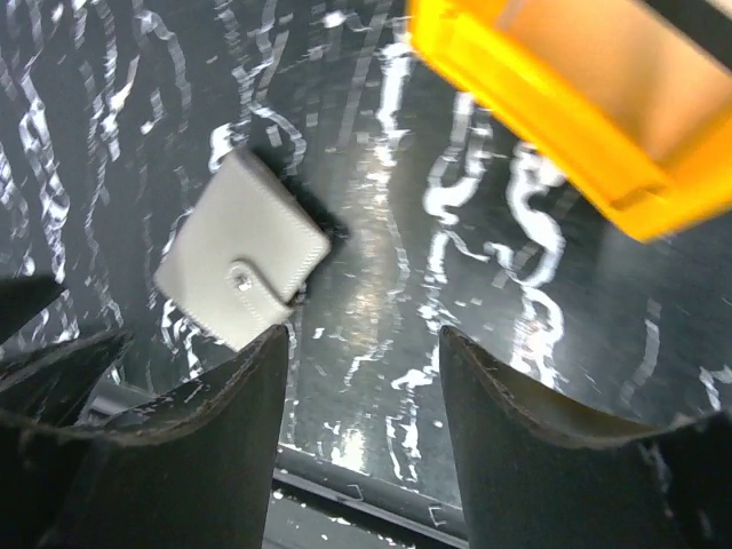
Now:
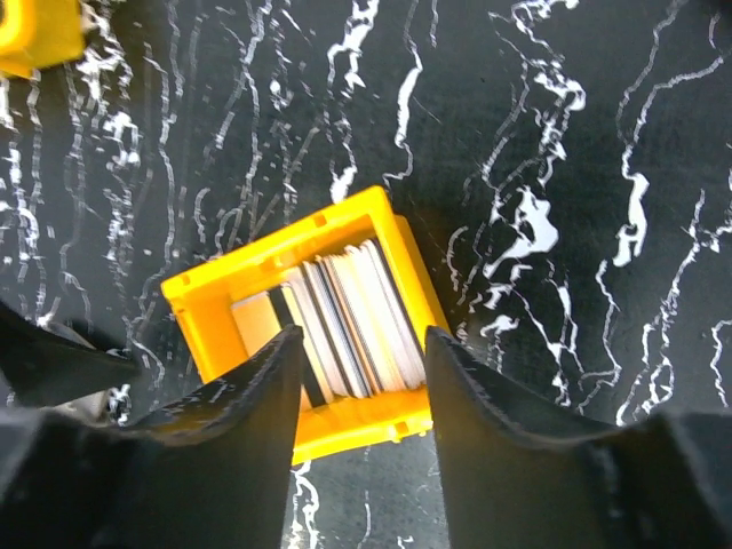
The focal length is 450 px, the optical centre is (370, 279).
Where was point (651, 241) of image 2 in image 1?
out of view
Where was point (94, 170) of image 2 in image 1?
out of view
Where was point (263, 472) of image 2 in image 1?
on the gripper
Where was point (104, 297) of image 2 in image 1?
[204, 43]
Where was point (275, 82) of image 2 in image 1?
out of view
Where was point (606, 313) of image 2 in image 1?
out of view
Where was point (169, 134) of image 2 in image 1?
out of view
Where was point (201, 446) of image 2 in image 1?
on the gripper
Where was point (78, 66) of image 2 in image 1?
out of view
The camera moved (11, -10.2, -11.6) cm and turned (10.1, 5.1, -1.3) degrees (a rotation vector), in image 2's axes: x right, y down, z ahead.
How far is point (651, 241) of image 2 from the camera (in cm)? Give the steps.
Match in image 1: out of view, so can't triangulate
Depth ≈ 25.1 cm
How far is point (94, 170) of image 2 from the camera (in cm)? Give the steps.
Match in image 1: out of view, so can't triangulate
Depth ≈ 35.8 cm
